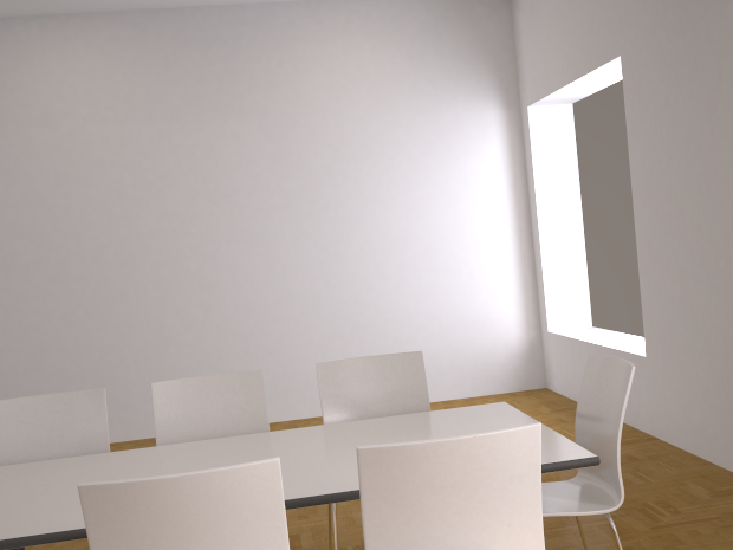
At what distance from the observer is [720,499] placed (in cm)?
501

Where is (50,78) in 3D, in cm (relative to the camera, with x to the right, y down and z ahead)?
(-253, -157, 874)

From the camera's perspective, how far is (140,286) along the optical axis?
8.84 m

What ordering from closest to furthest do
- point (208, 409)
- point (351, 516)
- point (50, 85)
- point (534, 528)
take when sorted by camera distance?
point (534, 528) < point (208, 409) < point (351, 516) < point (50, 85)

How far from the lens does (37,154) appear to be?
874 cm

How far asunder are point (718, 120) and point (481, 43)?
4063 mm

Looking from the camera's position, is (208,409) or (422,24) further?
(422,24)

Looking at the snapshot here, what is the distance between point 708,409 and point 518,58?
426 cm

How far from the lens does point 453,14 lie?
9.07m

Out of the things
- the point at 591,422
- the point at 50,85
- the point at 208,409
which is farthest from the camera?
the point at 50,85

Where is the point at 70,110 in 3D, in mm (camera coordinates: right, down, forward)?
(-2381, -1322, 8758)

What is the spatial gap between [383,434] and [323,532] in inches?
64.5

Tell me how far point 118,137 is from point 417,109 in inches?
97.9

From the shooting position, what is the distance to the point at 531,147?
8926 mm

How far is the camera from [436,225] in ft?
29.8

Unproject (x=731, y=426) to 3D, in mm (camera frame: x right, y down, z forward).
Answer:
(1960, 813, 5479)

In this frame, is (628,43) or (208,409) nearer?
(208,409)

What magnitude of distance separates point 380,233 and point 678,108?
3676 millimetres

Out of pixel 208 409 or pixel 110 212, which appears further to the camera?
pixel 110 212

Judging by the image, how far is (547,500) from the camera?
359cm

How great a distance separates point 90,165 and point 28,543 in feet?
20.5

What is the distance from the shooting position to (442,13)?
9057 mm

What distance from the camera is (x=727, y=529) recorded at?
4529 millimetres
